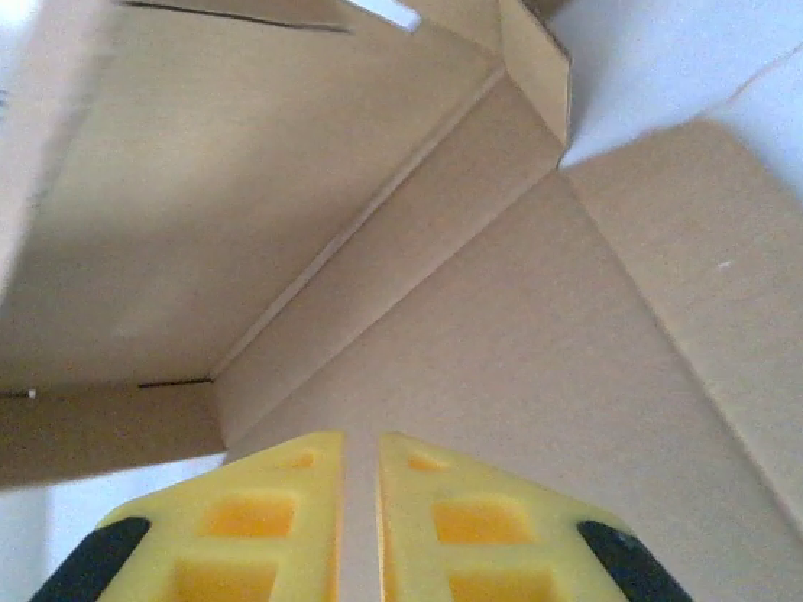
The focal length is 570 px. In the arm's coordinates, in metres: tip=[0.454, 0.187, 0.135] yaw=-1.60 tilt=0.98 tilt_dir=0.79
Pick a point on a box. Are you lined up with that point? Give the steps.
Box: at (255, 233)
Where the gripper would land if lowered straight down: (649, 402)
Gap right in the picture ~ -0.143 m
Gap up in the picture ~ 0.065 m
Picture right, in the arm's axes = (cos(yaw), sin(yaw)) = (cos(-1.60), sin(-1.60)) = (-0.029, -1.000)
Picture up, in the arm's axes = (-sin(yaw), cos(yaw)) = (1.000, -0.029)
Move = gap right * picture right + gap up * picture up = -0.143 * (-0.029, -1.000) + 0.065 * (1.000, -0.029) = (0.069, 0.141) m
Goal = tip + move = (0.454, 0.187) + (0.069, 0.141) = (0.523, 0.328) m
Distance to move = sqrt(0.069**2 + 0.141**2) = 0.157 m
Lined up (within 0.02 m)? 0.157 >= 0.02, so no
